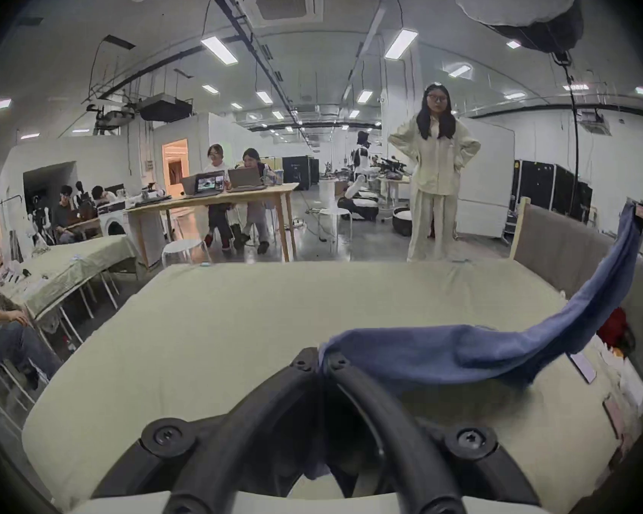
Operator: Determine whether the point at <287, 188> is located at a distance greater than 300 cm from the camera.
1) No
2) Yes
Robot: 1) No
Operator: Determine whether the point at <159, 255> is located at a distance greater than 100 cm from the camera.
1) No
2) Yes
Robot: 2) Yes
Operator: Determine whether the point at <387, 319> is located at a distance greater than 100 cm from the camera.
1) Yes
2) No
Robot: 2) No
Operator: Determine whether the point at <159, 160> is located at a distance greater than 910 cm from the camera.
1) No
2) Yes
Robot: 1) No
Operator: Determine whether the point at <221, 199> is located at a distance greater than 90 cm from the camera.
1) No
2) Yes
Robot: 2) Yes
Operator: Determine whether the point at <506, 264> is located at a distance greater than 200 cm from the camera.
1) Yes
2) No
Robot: 2) No
